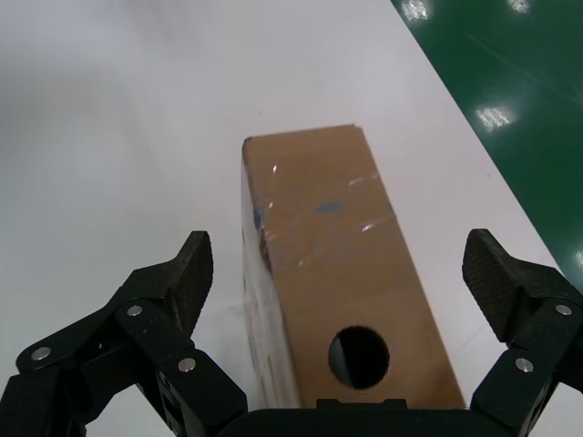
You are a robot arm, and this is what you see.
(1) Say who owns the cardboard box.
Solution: The photo can't show who owns the box.
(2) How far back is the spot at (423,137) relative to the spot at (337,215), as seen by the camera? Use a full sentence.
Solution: Depth-wise, the spot at (423,137) exceeds the spot at (337,215) by 0.311 meters.
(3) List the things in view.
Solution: Cardboard box, white table, green floor, black gripper fingers
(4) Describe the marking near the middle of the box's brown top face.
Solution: A small blue smudge
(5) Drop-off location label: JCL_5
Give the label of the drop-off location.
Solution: JCL_5
